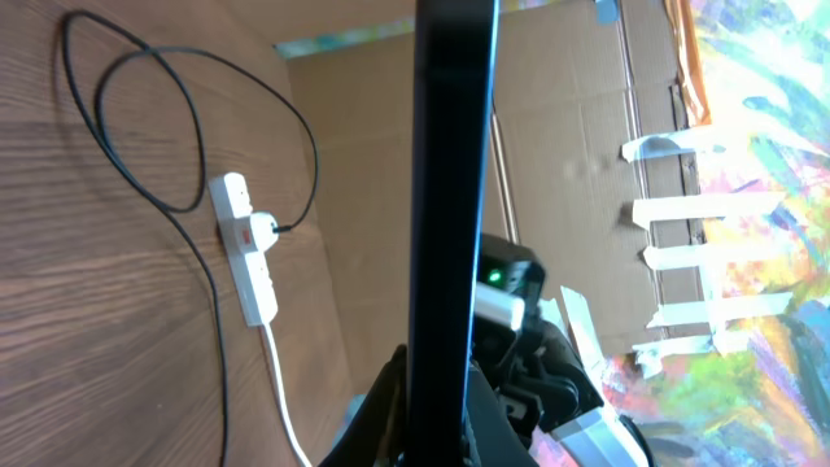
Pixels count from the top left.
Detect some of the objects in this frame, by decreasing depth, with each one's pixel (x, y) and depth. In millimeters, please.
1. brown cardboard sheet: [571, 88]; 919 mm
2. white power plug: [247, 235]; 529 mm

